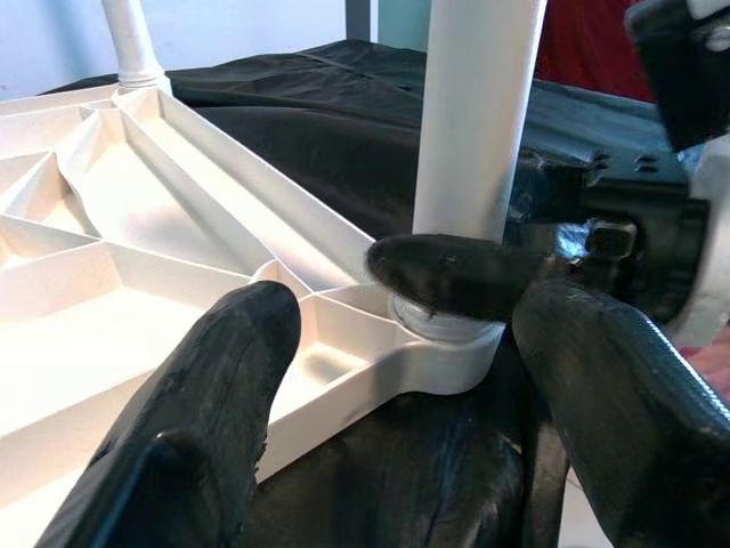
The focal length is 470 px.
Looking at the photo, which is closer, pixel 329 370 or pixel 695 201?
pixel 695 201

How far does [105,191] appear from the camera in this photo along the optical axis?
0.319 meters

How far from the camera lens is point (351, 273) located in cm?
24.5

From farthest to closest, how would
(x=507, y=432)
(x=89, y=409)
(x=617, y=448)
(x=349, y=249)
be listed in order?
(x=349, y=249) > (x=507, y=432) > (x=89, y=409) > (x=617, y=448)

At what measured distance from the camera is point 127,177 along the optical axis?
339 millimetres

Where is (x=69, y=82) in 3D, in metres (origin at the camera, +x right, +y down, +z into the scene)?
(-0.345, -0.225, 0.536)

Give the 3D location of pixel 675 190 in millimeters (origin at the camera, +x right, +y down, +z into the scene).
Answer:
(98, -29, 151)

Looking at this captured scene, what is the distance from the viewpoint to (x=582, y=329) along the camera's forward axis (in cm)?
7.6

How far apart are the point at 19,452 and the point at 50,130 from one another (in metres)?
0.331

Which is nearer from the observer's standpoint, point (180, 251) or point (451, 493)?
point (451, 493)

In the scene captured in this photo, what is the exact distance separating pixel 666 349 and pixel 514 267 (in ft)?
0.305

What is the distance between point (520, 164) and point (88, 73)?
56.7 cm

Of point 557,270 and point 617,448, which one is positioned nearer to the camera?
point 617,448

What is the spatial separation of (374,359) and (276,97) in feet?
1.327

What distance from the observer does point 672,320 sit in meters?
0.160

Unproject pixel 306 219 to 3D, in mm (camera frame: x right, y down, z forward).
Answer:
(-38, -35, 277)

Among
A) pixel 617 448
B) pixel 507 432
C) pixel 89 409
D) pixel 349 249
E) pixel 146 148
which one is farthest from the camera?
pixel 146 148

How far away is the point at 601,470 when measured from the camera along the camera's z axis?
7.1 cm

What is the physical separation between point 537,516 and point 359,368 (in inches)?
3.15

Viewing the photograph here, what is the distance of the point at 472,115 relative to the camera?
150mm

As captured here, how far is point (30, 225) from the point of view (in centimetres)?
24.9

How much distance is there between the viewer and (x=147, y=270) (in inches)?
9.03

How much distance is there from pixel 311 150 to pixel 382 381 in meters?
0.258
